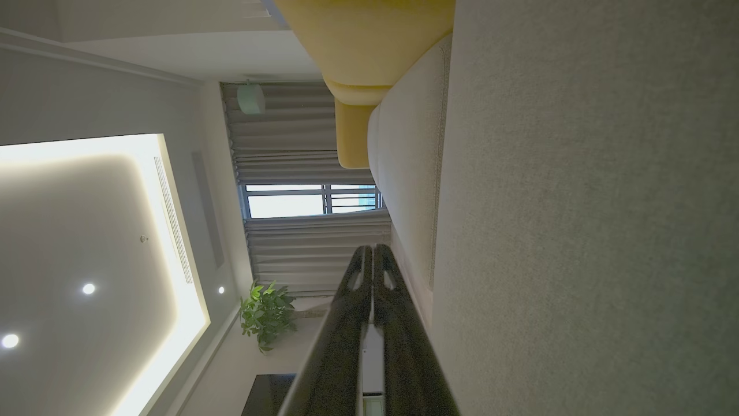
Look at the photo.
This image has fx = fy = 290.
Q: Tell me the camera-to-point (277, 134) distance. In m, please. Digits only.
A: 3.56
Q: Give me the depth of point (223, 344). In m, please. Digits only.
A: 3.49
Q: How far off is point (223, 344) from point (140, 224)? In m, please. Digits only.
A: 1.73
